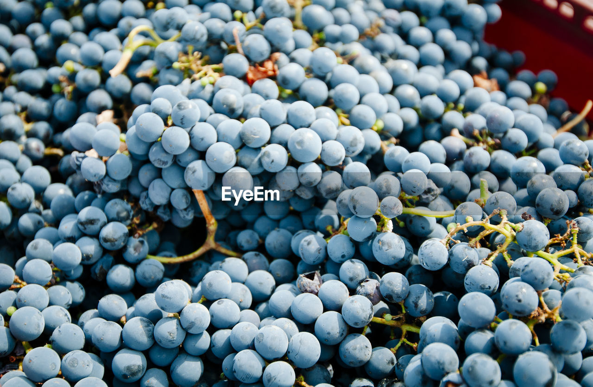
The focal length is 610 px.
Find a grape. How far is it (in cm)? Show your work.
Location: (534, 370)
Endpoints: (513, 368), (556, 371)
Span in pixels = √((556 - 513)² + (371 - 368)²) = 43 px
Actual span ≈ 1.3 cm
Distance from the camera = focal length · actual span / span in pixels = 610 · 1.3 / 43 = 18.4 cm
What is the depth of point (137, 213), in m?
0.250
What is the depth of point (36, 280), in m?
0.232
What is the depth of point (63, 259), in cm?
23.2
